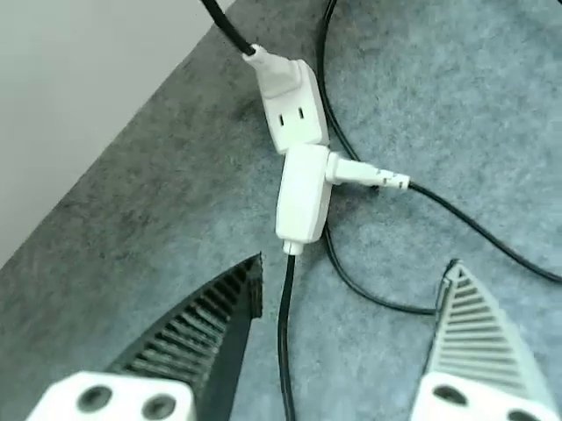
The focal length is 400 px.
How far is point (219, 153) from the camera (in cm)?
25.0
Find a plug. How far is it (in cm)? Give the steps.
Pixel: (290, 91)
Edge pixels: (263, 104), (317, 85)
Span in the image = sqrt((317 - 263)^2 + (104 - 85)^2) = 57 px
Actual span ≈ 3.1 cm
Distance = focal length * actual span / span in the image = 400 * 3.1 / 57 = 21.8 cm
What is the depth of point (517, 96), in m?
0.193
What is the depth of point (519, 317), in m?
0.176
